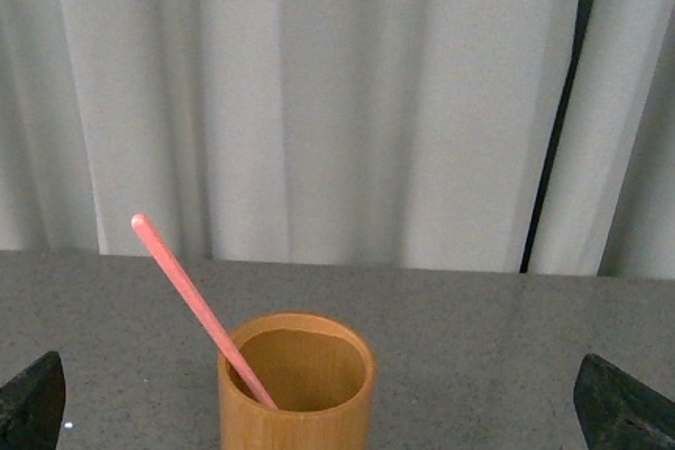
> For the next grasp on the chopstick at (200, 310), shift left or shift right? Answer in a sentence.
Relative to my fingers, the chopstick at (200, 310) is on my left.
> wrist view, fingers at the holder at (296, 442), up or down? Answer in a sentence.
For the jaws to point directly at the holder at (296, 442), the camera frame direction is down.
> How far in front of the tool tip does the holder at (296, 442) sit along the gripper's pointing direction, ignoring sideways offset? Answer in a sentence.
The approach-axis offset between the TCP and the holder at (296, 442) is 0.132 meters.
> I need the approach-axis distance from the fingertips to the chopstick at (200, 310). Answer in a sentence.
In the pointing direction, the distance still to close between the jaws and the chopstick at (200, 310) is 0.171 meters.
